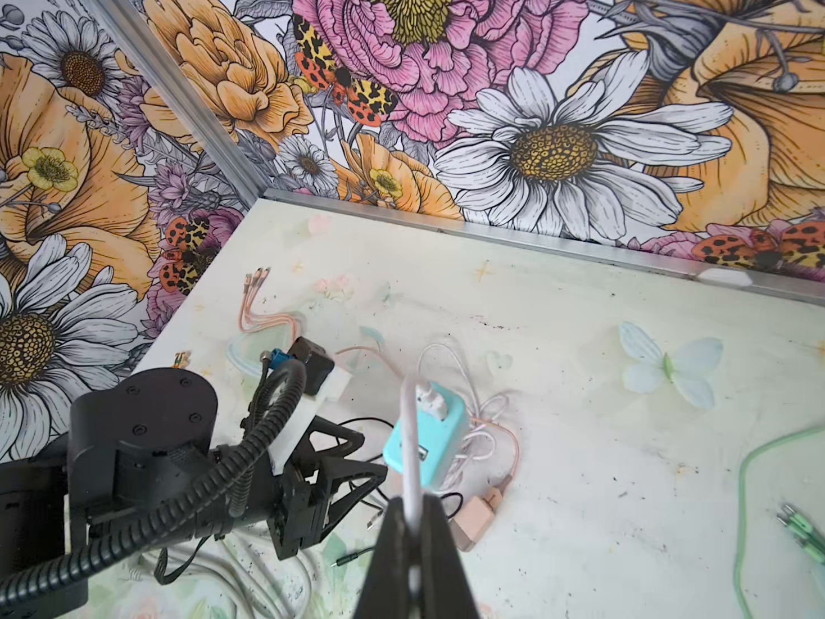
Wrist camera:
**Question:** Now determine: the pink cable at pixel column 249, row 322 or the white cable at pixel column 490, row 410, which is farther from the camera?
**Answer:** pink cable

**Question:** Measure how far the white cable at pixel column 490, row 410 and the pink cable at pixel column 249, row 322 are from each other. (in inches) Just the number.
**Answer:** 16.6

